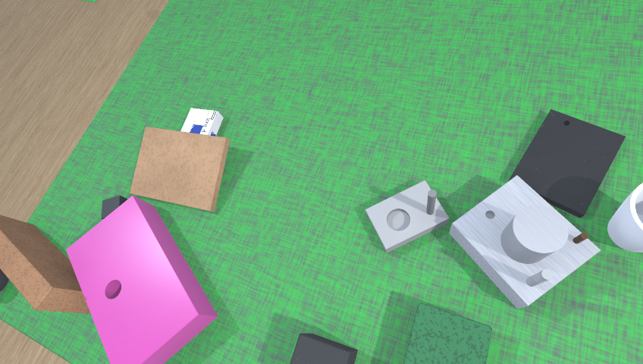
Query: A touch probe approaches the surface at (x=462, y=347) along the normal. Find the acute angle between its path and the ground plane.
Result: 90 deg.
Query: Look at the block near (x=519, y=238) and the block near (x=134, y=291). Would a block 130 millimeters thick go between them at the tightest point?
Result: Yes.
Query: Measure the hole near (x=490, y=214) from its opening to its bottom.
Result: 9 millimeters.
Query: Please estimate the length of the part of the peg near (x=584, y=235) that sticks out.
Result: 17 millimeters.
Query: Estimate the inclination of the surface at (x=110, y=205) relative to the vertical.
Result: 90 deg.
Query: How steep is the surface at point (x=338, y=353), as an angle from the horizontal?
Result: 1 deg.
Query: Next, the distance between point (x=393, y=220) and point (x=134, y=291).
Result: 289 millimeters.
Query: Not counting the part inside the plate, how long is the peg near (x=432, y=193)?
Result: 52 millimeters.
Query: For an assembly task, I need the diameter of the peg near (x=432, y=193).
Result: 7 millimeters.
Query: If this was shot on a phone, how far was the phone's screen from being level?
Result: 27 deg.
